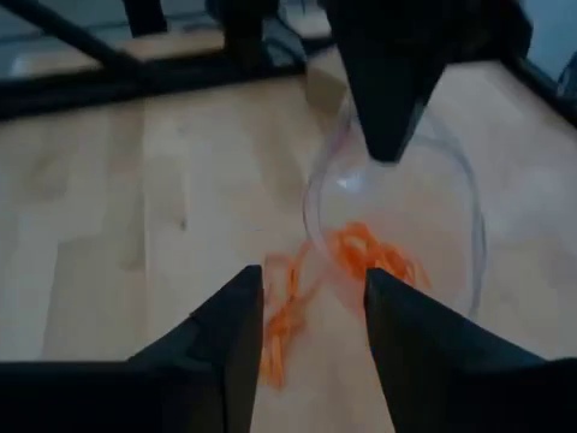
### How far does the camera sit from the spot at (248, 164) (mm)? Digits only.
447

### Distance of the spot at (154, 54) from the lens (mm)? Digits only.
591

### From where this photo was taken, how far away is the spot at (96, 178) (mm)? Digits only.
433

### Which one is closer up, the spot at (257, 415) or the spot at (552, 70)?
spot at (257, 415)

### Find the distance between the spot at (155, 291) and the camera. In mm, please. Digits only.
341

